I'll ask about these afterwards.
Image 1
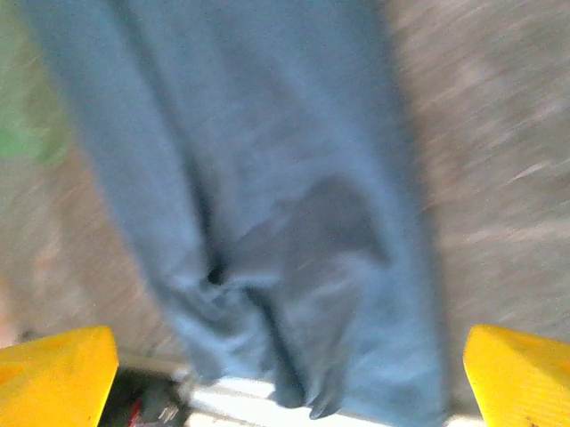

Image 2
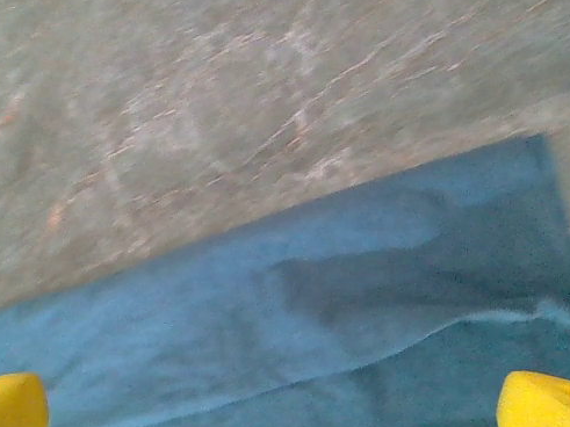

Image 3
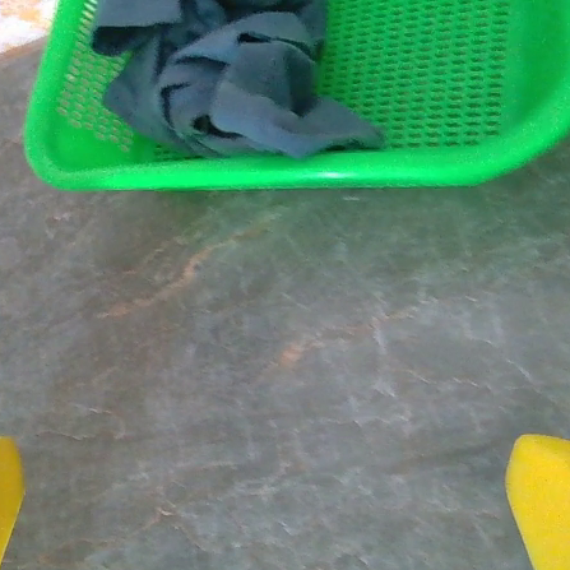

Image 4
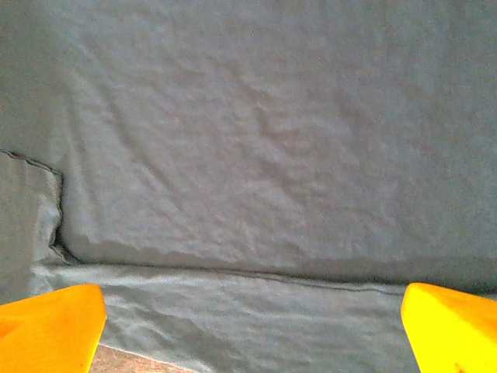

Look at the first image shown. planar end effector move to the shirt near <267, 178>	0.013 m to the left / 0.001 m up
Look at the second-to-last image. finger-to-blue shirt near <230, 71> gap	0.230 m
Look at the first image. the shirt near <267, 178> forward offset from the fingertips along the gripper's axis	0.120 m
